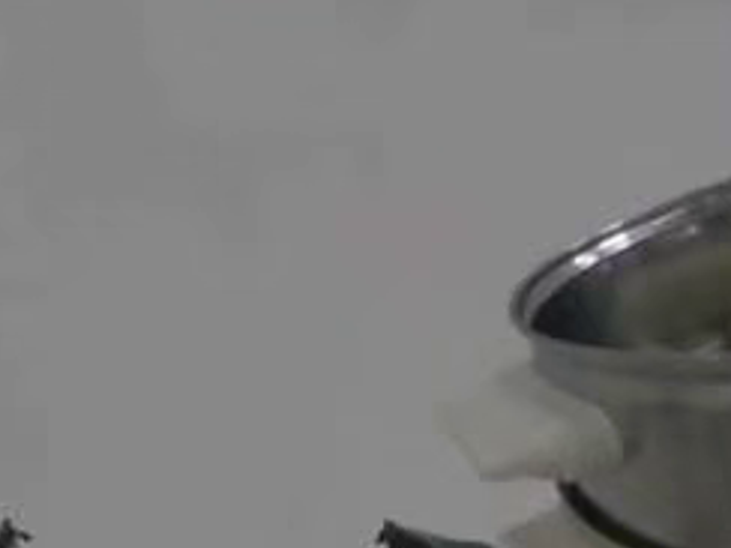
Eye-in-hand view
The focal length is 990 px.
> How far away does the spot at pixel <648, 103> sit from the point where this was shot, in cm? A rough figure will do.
69 cm
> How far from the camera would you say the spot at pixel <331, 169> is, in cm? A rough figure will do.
65 cm
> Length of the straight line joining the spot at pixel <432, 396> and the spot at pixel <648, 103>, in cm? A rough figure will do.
23 cm
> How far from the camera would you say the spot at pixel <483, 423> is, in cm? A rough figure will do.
36 cm
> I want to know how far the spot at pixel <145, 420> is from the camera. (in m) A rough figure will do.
0.64 m
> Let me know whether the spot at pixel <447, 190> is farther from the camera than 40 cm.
Yes
